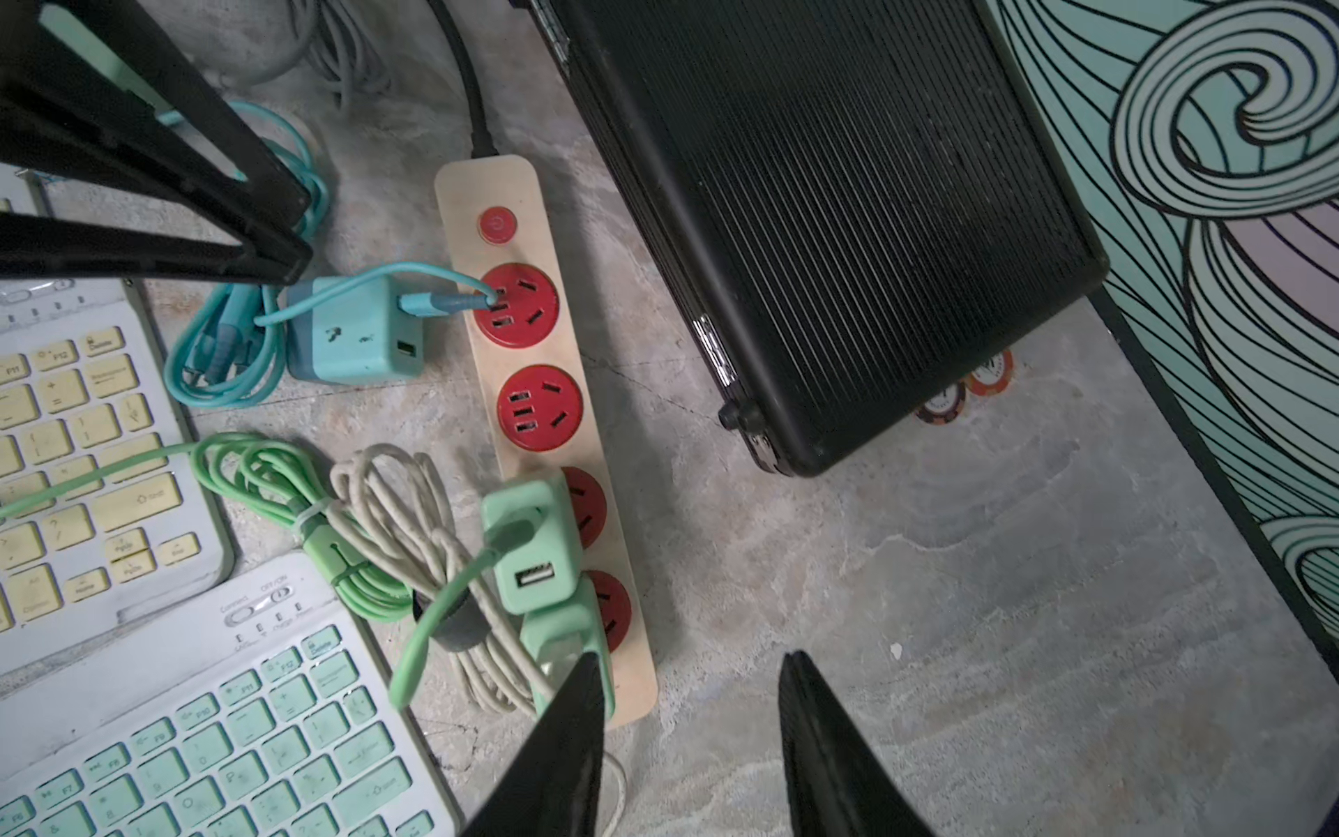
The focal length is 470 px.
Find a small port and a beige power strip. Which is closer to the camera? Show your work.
Small port: at (537, 573), depth ≈ 16.3 cm
Beige power strip: at (495, 219), depth ≈ 21.6 cm
Compare the depths: 16.3 < 21.6
Closer: small port
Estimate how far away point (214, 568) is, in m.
0.203
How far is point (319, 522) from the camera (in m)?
0.203
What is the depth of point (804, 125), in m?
0.217
